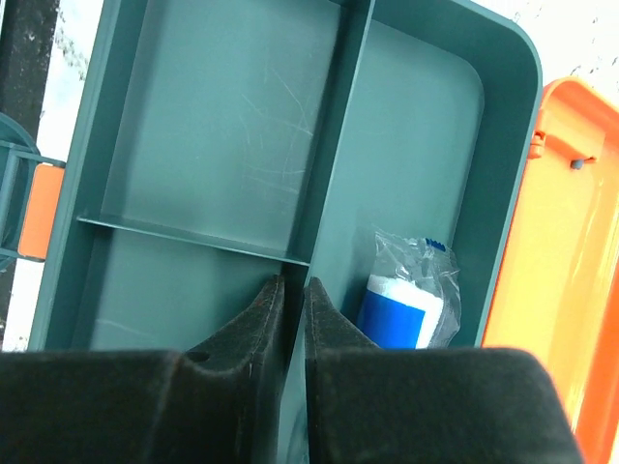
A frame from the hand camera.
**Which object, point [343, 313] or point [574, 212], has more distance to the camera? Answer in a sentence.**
Ranking point [343, 313] and point [574, 212] by depth, the farther comes out as point [574, 212].

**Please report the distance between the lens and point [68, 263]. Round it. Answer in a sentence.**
The distance between the lens and point [68, 263] is 11cm.

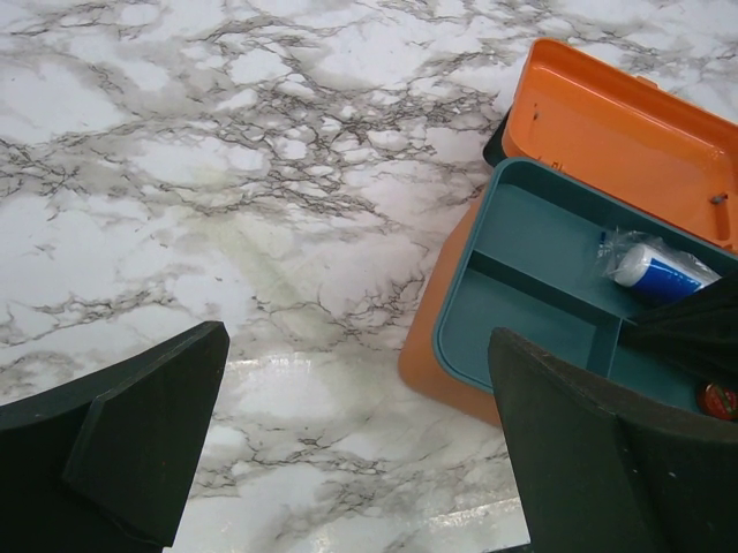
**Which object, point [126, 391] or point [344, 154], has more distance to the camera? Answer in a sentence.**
Ranking point [126, 391] and point [344, 154] by depth, the farther comes out as point [344, 154].

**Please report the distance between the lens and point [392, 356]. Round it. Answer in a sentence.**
The distance between the lens and point [392, 356] is 38cm.

